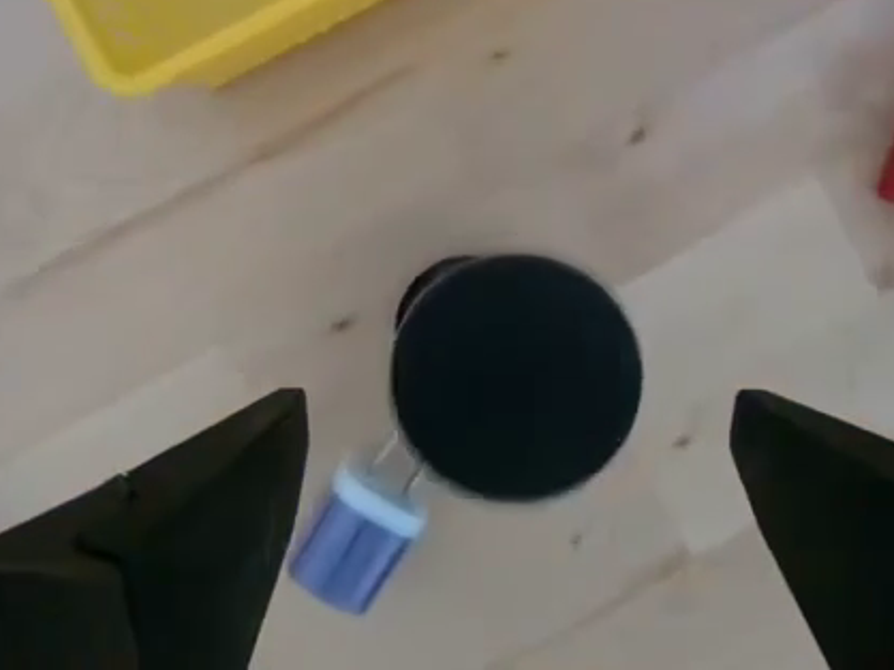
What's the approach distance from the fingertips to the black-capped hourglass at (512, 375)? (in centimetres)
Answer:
Along the tool axis, the black-capped hourglass at (512, 375) sits beyond the tool tip by 0.9 centimetres.
